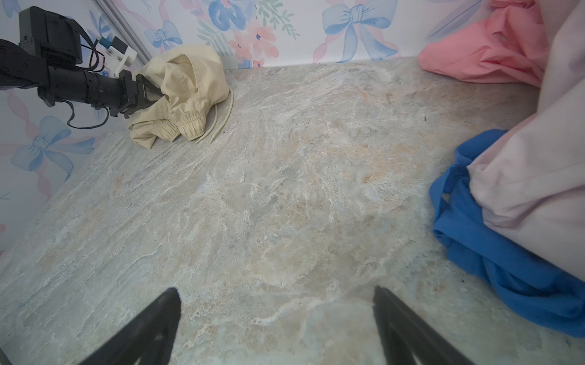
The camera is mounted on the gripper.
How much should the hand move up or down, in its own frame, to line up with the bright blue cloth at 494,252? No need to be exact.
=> 60 mm down
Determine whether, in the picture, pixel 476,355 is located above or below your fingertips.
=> below
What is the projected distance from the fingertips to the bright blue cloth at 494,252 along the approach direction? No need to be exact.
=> 85 mm
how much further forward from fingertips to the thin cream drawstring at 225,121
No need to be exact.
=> 428 mm
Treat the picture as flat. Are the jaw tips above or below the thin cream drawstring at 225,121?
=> below
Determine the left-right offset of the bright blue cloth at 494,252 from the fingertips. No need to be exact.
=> 211 mm right
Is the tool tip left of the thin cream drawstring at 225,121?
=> no
